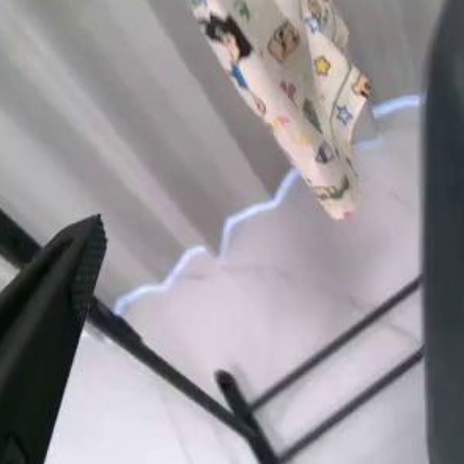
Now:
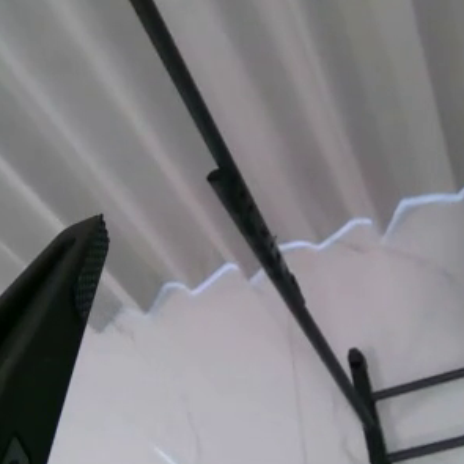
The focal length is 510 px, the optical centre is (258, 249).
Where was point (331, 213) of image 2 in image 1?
[162, 250]
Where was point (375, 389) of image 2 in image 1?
[249, 401]
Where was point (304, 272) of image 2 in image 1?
[156, 317]
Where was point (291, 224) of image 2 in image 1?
[128, 272]
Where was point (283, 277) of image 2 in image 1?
[107, 319]
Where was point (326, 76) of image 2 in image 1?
[113, 121]
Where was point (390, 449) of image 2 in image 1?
[278, 451]
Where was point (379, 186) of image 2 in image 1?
[200, 211]
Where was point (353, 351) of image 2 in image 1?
[219, 373]
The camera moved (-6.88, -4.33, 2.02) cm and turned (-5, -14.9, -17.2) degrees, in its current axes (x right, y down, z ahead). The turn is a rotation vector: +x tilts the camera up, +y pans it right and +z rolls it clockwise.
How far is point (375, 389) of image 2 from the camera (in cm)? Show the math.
Match in image 1: (249, 401)
Lens distortion: small
Without the rotation = (249, 401) rotated by (5, 14.9, 17.2) degrees = (342, 367)
Shift in x = 342 - 375 = -33 px
Pixels from centre = 342 - 258 = 84 px
Depth = (focal length · move right - pixels from centre · move ahead) / shift = (510 · (-6.88) - 84 · 2.02) / (-33) = (-3508.8 - 169.68) / (-33) = -3678.48 / (-33) = 111.5 cm
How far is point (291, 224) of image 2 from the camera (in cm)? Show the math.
Match in image 1: (128, 272)
Lens distortion: small
Without the rotation = (128, 272) rotated by (5, 14.9, 17.2) degrees = (267, 209)
Shift in x = 267 - 291 = -24 px
Pixels from centre = 267 - 258 = 9 px
Depth = (focal length · move right - pixels from centre · move ahead) / shift = (510 · (-6.88) - 9 · 2.02) / (-24) = (-3508.8 - 18.18) / (-24) = -3526.98 / (-24) = 147.0 cm
